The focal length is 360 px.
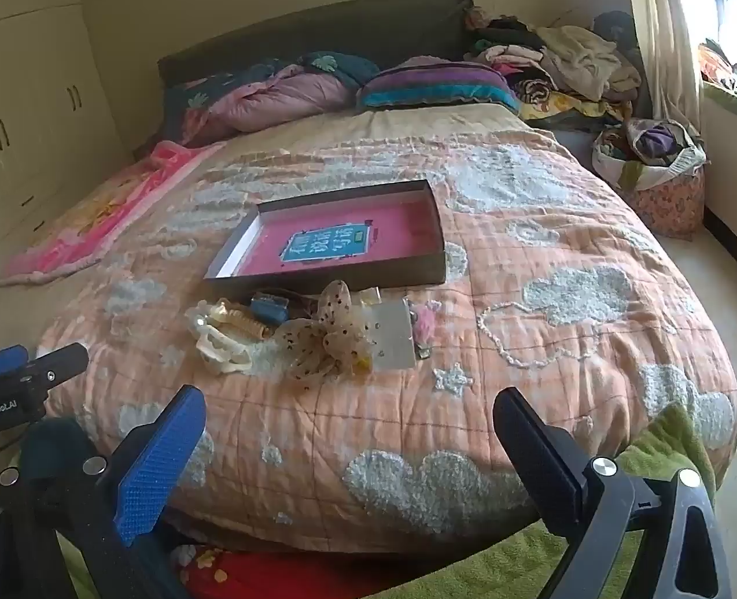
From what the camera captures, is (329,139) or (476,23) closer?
(329,139)

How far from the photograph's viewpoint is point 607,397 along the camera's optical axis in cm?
25.9

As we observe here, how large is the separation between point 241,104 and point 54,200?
175.4cm

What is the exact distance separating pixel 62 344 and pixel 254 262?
368 mm

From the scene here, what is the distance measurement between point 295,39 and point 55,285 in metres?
2.013

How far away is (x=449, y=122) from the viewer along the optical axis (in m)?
0.980

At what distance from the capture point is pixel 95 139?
2.034m

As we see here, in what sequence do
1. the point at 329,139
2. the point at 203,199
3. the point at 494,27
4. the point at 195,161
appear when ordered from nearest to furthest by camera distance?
the point at 203,199 < the point at 329,139 < the point at 195,161 < the point at 494,27

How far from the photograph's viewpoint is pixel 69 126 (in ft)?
5.699

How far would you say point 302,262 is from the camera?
479 mm

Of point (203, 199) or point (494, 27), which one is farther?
point (494, 27)

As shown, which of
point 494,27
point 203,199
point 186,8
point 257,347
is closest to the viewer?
point 257,347

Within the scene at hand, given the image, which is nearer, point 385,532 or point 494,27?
point 385,532

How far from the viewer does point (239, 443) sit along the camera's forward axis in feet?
0.973

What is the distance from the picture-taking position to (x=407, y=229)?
0.502 meters

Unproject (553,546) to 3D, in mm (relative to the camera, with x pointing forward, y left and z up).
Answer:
(163, -121, -158)

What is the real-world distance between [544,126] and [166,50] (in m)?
2.629

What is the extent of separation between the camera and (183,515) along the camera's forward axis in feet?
1.045

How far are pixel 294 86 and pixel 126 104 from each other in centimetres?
198.8

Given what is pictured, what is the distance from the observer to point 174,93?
4.307 feet

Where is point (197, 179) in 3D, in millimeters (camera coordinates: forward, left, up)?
(952, 519, 367)

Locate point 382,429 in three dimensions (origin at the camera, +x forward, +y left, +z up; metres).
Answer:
(0.287, -0.012, -0.110)

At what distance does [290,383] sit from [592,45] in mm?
2037
